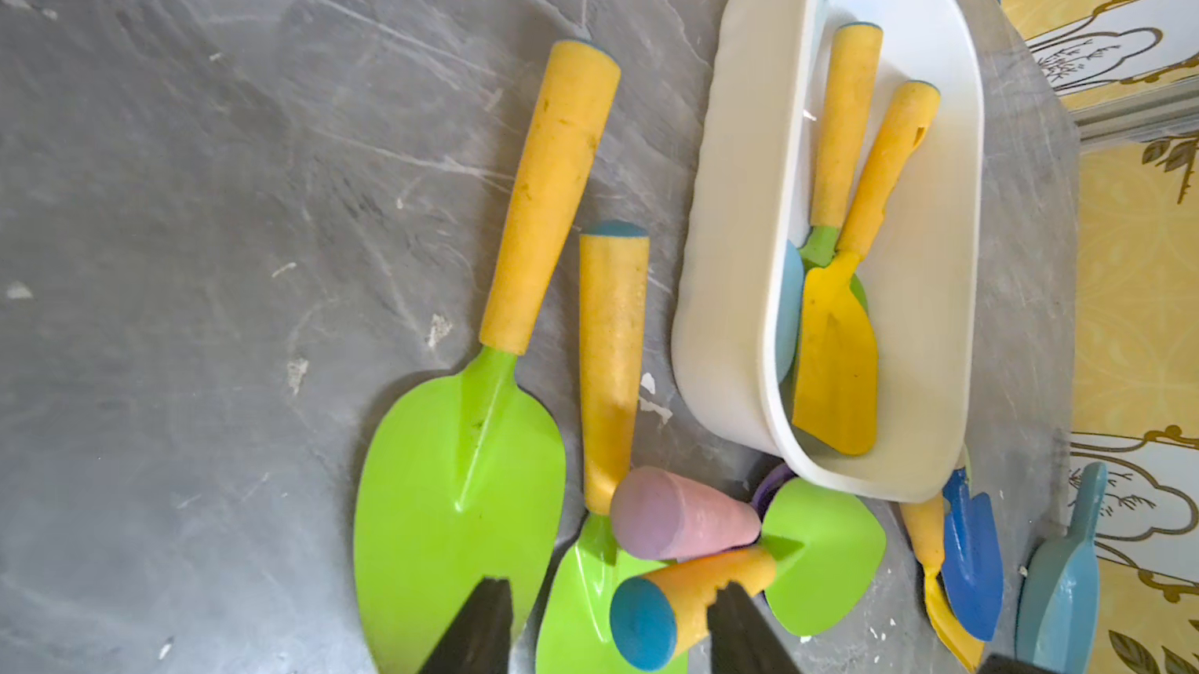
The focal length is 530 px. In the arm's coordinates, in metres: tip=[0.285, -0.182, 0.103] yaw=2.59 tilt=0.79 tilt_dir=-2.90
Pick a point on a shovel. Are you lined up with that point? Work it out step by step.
Shovel: at (463, 476)
Where the gripper would land if lowered vertically: (428, 493)
Error right in the image: about 0.013 m
Error up in the image: about 0.004 m
Image right, in the arm's axes = (cos(yaw), sin(yaw)) = (cos(2.59), sin(2.59)) = (-0.852, 0.524)
Image up, in the arm's axes = (-sin(yaw), cos(yaw)) = (-0.524, -0.852)
Move = error right * image right + error up * image up = 0.013 * (-0.852, 0.524) + 0.004 * (-0.524, -0.852) = (-0.013, 0.003) m
Target = tip + move = (0.285, -0.182) + (-0.013, 0.003) = (0.272, -0.179) m
Distance to move = sqrt((-0.013)^2 + 0.003^2) = 0.013 m
Lined up (within 0.02 m)? 0.013 < 0.02, so yes
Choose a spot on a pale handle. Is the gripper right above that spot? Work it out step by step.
Pale handle: at (577, 90)
Where the gripper would land if lowered vertically: (428, 493)
Error right in the image: about 0.035 m
Error up in the image: about 0.125 m
Image right, in the arm's axes = (cos(yaw), sin(yaw)) = (cos(2.59), sin(2.59)) = (-0.852, 0.524)
Image up, in the arm's axes = (-sin(yaw), cos(yaw)) = (-0.524, -0.852)
Move = error right * image right + error up * image up = 0.035 * (-0.852, 0.524) + 0.125 * (-0.524, -0.852) = (-0.095, -0.088) m
Target = tip + move = (0.285, -0.182) + (-0.095, -0.088) = (0.190, -0.270) m
Distance to move = sqrt((-0.095)^2 + (-0.088)^2) = 0.129 m
Lined up (within 0.02 m)? 0.129 >= 0.02, so no
